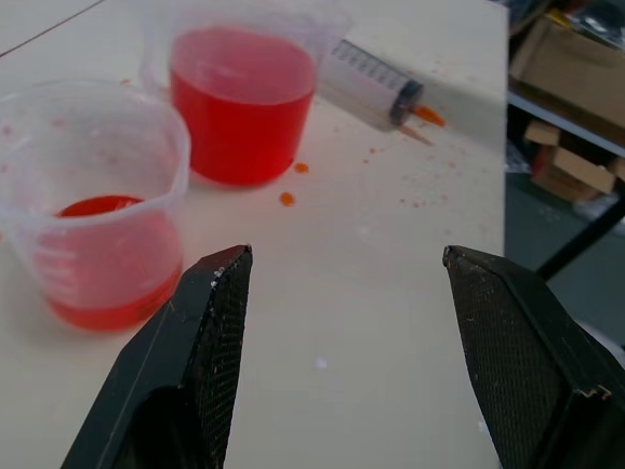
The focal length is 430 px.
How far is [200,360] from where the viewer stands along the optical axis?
0.065m

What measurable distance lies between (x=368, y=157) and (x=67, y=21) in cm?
27.2

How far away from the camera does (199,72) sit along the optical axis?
0.727ft

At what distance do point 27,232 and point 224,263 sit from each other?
0.109m

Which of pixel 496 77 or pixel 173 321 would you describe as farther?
pixel 496 77

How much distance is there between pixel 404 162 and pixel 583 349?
0.908ft

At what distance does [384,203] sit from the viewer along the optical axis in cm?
29.6

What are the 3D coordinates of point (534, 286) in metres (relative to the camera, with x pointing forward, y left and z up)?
(0.077, -0.040, -0.009)

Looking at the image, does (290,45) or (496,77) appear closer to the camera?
(290,45)

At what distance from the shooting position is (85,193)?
216 millimetres

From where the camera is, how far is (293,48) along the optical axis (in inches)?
10.03

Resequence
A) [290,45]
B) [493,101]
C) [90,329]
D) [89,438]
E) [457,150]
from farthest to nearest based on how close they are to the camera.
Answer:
[493,101] > [457,150] > [290,45] > [90,329] > [89,438]

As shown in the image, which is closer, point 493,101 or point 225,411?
point 225,411

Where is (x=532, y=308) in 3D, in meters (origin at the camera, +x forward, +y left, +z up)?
(0.071, -0.037, -0.012)

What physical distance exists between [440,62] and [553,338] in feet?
1.449

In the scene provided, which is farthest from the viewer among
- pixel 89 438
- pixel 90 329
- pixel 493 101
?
pixel 493 101

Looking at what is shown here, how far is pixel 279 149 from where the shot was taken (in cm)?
26.6

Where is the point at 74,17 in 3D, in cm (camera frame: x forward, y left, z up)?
(35.0, 20.1, 18.3)

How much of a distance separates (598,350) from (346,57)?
12.86 inches

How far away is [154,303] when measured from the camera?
20.5 centimetres

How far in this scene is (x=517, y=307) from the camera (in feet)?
0.238

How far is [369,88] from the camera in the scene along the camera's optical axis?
1.120ft

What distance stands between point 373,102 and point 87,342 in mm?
268
